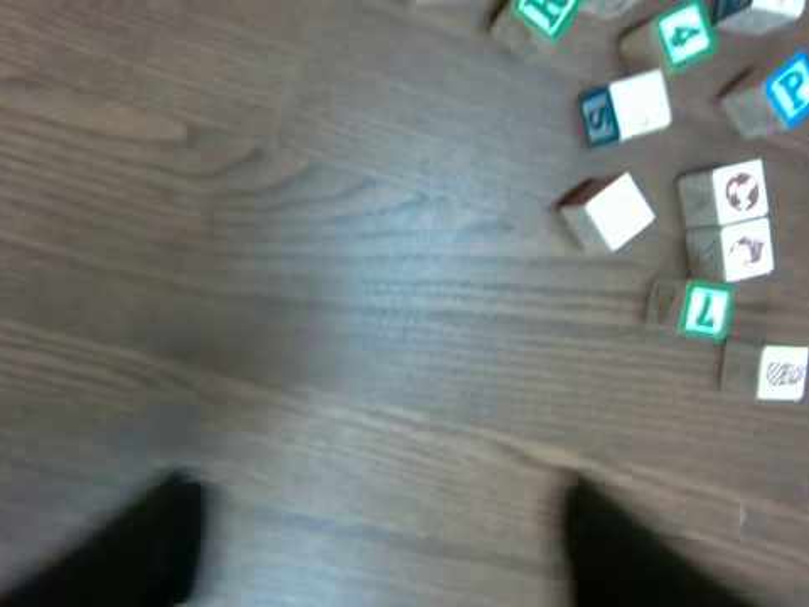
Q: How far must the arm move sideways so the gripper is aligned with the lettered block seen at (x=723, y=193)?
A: Looks like 7.8 inches to the right.
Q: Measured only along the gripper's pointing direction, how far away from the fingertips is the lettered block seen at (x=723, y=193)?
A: That'd be 8.9 inches.
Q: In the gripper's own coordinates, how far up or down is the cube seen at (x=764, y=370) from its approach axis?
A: You'd move 3.9 inches down.
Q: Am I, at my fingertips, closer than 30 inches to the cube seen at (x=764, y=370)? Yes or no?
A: yes
